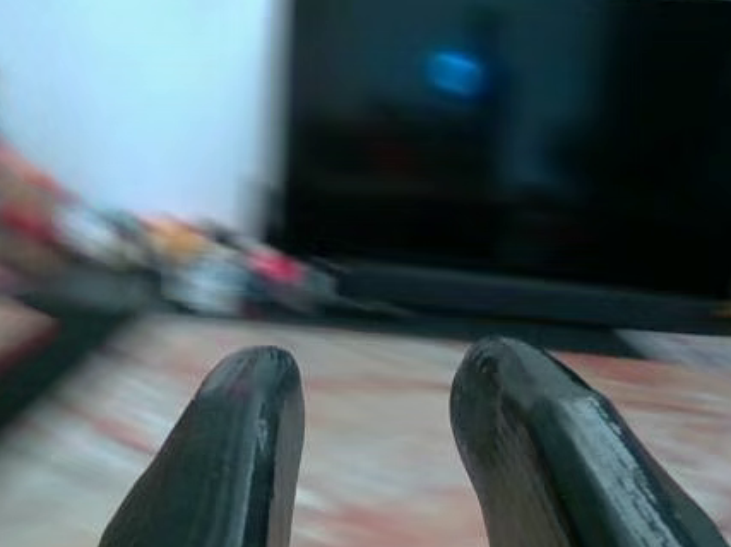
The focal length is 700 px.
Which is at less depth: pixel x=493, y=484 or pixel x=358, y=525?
pixel x=493, y=484
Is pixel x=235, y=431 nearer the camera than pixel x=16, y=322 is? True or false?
True
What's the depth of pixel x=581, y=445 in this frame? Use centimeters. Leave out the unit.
6.8
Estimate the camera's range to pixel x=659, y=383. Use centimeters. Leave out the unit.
84.9
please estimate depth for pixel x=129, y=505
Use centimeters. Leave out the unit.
6.5
